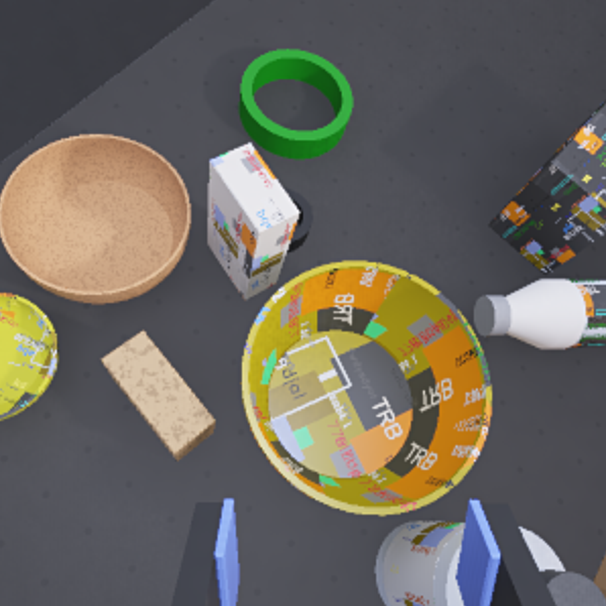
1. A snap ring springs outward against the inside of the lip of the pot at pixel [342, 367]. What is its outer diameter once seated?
About 0.145 m
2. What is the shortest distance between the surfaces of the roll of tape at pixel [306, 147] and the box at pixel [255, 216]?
About 0.078 m
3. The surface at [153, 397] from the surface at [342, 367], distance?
About 0.141 m
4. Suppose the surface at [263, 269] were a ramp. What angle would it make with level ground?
About 90°
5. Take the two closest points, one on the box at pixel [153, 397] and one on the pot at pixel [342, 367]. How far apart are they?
About 0.019 m
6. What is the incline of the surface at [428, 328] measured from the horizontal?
About 76°
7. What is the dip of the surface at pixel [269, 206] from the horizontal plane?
About 0°
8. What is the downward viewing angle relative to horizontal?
About 66°
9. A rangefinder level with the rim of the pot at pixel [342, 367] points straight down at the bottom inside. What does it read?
About 0.069 m
